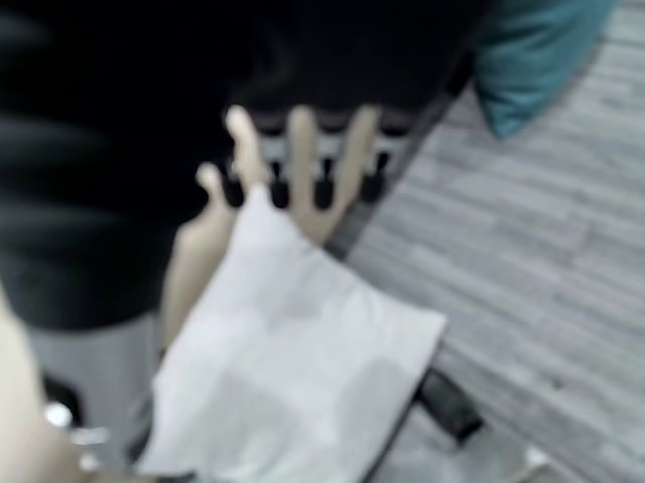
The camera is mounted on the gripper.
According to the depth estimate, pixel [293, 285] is 0.48m from the camera.
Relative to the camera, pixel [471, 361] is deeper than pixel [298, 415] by 0.10m.
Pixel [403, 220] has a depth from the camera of 0.68m.
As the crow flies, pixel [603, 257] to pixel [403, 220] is 0.34m.
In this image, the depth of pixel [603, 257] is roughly 0.54m.
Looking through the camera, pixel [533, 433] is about 0.49m away.
